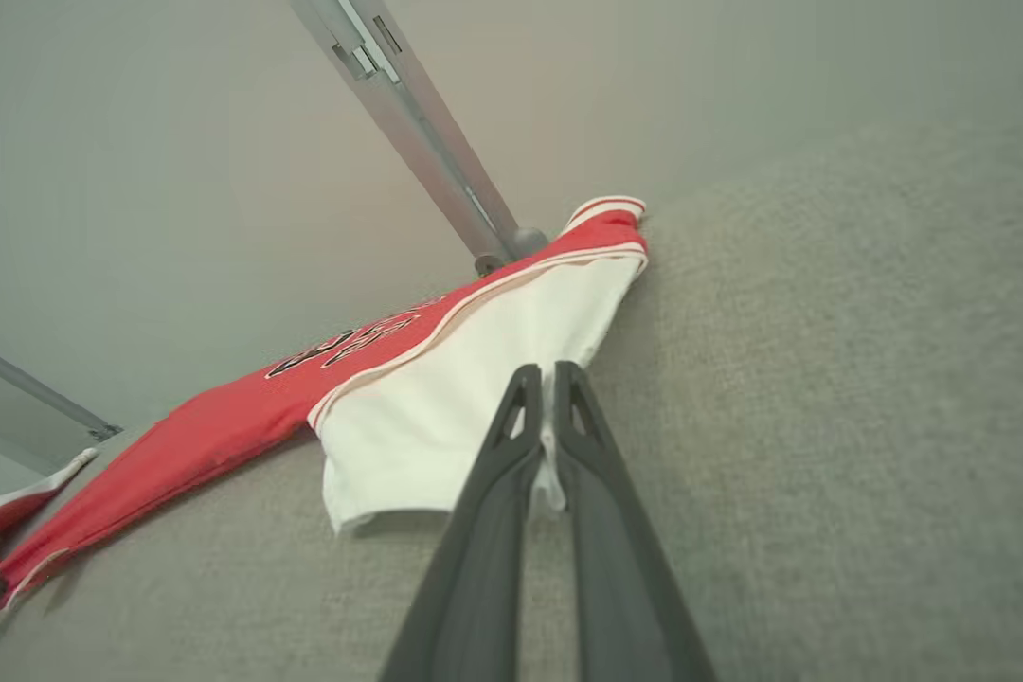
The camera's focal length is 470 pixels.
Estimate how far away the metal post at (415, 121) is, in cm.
48.4
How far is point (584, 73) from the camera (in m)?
0.438
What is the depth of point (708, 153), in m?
0.477
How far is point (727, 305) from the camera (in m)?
0.163
